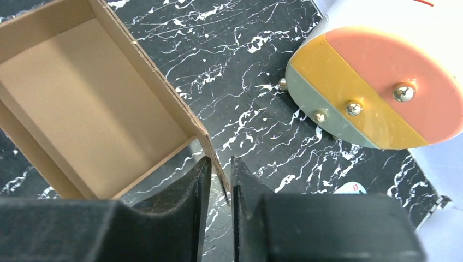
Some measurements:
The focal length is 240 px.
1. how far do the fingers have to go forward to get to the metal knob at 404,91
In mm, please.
Roughly 127 mm ahead of the tips.
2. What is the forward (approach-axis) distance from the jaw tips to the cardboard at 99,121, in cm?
Around 16.9 cm forward.
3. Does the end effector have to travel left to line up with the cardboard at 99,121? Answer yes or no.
Yes
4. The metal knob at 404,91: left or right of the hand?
I'd say right.
